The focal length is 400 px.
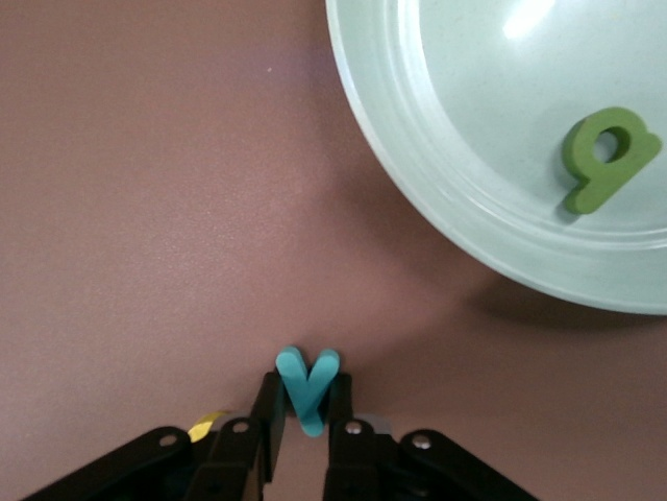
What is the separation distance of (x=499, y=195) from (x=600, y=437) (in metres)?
0.101

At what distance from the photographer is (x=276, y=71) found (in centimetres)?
14.7

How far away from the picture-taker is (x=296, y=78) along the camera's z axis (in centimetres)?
14.7

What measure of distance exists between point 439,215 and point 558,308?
0.066 meters

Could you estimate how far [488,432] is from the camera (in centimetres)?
15.5

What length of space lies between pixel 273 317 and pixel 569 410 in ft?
0.388

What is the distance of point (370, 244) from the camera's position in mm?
151

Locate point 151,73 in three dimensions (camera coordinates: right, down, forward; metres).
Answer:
(-0.070, -0.068, 0.152)

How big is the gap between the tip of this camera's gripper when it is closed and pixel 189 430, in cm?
5.2

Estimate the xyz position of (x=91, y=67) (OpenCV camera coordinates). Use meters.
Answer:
(-0.094, -0.071, 0.154)

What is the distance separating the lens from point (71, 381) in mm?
169

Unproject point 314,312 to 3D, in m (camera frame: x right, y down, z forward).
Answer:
(-0.008, 0.023, 0.156)

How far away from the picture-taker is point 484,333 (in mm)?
151

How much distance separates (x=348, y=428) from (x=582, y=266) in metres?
0.091

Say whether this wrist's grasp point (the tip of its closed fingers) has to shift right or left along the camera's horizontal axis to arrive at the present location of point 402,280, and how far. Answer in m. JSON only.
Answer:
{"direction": "right", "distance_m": 0.036}

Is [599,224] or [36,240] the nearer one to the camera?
[599,224]

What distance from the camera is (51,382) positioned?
17.0 cm

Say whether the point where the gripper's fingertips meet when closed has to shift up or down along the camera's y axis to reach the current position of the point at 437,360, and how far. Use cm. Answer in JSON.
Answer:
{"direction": "up", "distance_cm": 1.8}

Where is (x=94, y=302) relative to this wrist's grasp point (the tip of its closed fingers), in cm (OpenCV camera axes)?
(-8.8, -3.9, 0.0)

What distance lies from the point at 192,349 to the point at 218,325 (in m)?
0.015

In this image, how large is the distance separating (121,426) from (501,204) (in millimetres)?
176

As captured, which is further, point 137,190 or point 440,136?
point 137,190

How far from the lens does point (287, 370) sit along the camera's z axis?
5.99 inches

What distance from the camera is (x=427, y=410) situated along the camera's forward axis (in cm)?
15.6

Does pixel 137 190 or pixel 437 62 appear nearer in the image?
pixel 437 62
